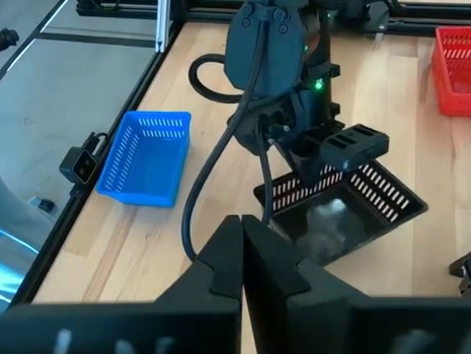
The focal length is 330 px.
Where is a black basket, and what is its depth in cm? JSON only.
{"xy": [331, 215], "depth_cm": 44.1}
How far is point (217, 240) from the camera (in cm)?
8.3
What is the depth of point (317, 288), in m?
0.061
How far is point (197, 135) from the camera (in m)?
0.563
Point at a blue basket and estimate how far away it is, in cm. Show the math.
Position in the image: (141, 177)
Edges: (112, 147), (183, 164)
Apparent span = sqrt((183 - 112)^2 + (164 - 147)^2) = 73 px
Real span ≈ 11.7 cm
Depth = focal length * real span / apparent span = 330 * 11.7 / 73 = 52.9 cm
